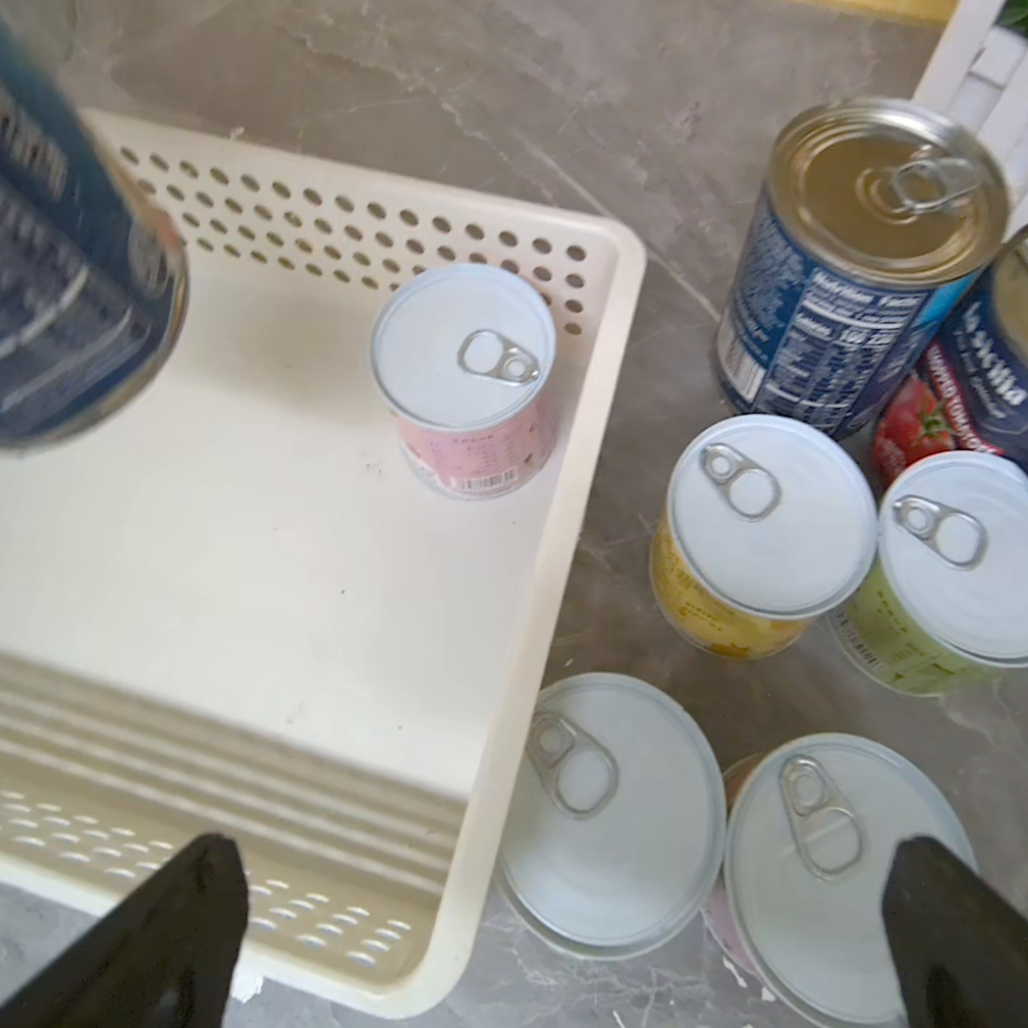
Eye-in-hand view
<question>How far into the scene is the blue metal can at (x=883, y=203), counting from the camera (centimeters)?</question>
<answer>24.5 centimeters</answer>
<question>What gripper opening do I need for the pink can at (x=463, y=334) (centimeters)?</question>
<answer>6.9 centimeters</answer>
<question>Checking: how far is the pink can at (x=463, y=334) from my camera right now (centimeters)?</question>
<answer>28.2 centimeters</answer>
